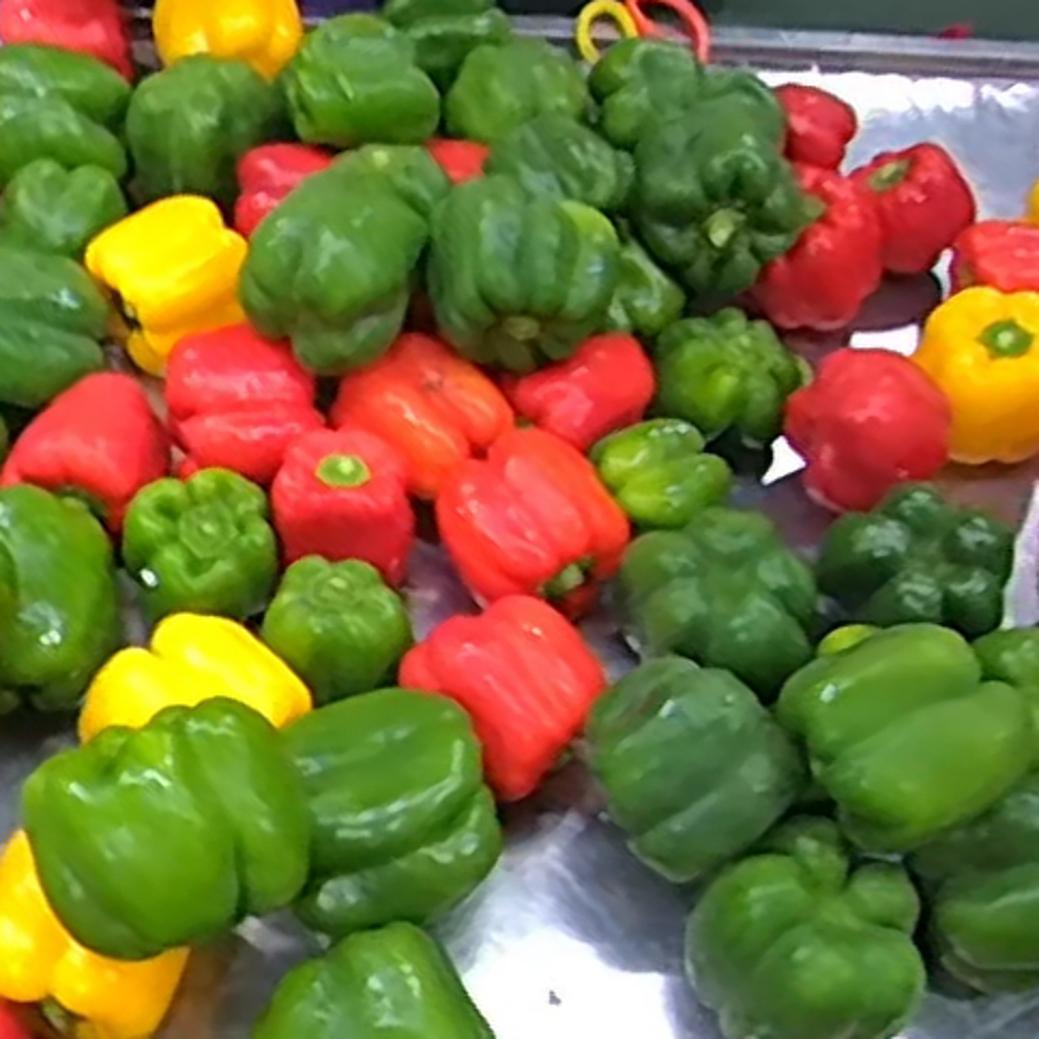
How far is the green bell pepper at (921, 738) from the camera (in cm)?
64.2
